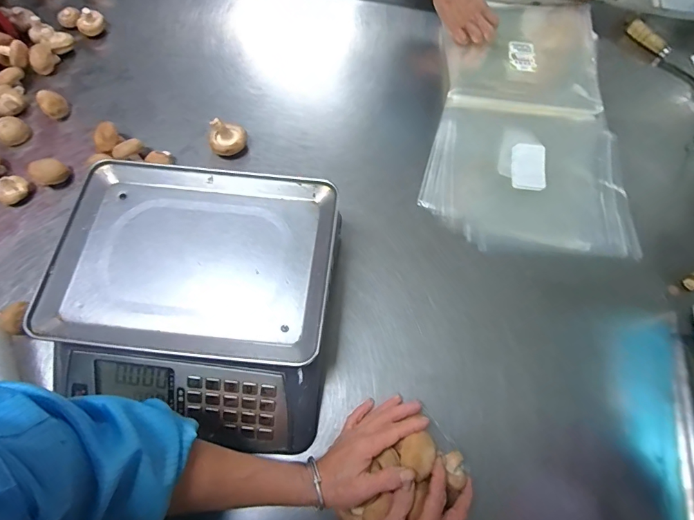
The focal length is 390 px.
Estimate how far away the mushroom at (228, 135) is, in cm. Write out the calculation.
Opposite edges: (218, 118), (218, 156)
Real size ≈ 6.3 cm
Size in pixels = 156 − 118 = 38 px
Depth = focal length × real size / size in pixels = 390 × 6.3 / 38 = 64.7 cm
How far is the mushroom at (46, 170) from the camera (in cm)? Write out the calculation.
Opposite edges: (26, 171), (71, 171)
Real size ≈ 7.0 cm
Size in pixels = 71 − 26 = 45 px
Depth = focal length × real size / size in pixels = 390 × 7.0 / 45 = 60.7 cm
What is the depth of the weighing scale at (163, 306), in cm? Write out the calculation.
Opposite edges: (27, 310), (326, 310)
Real size ≈ 39.6 cm
Size in pixels = 326 − 27 = 299 px
Depth = focal length × real size / size in pixels = 390 × 39.6 / 299 = 51.7 cm
